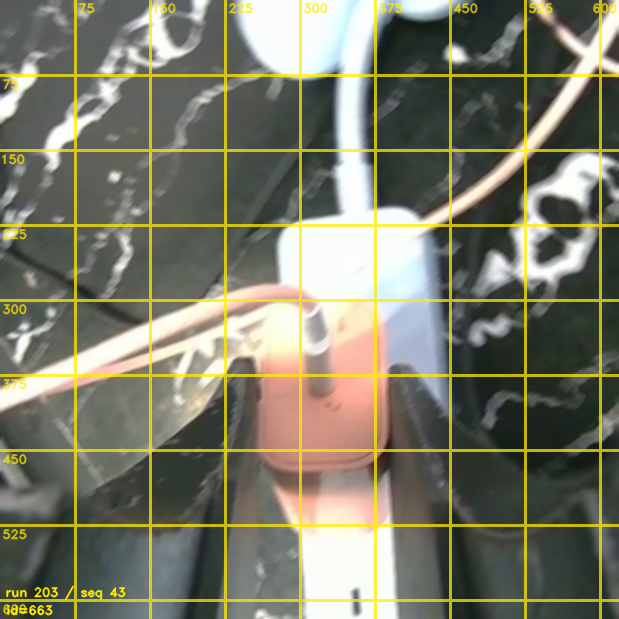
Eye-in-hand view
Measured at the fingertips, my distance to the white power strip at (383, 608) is 3 inches.
